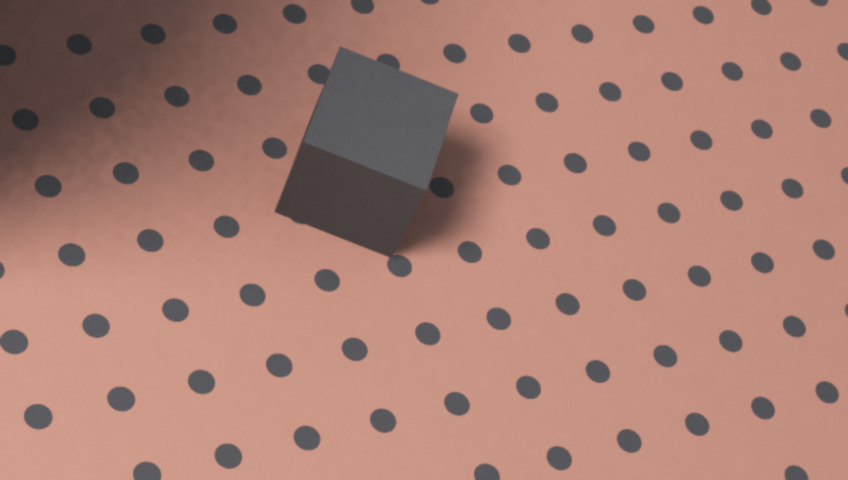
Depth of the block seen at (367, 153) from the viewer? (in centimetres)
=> 84.0
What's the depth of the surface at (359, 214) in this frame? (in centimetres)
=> 86.2
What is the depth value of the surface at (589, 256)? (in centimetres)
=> 90.7
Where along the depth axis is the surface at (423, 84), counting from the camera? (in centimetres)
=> 86.5
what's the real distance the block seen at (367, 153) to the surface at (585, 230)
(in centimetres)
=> 11.9
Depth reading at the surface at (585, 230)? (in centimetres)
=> 91.4
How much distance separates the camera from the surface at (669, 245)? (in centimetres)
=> 92.2
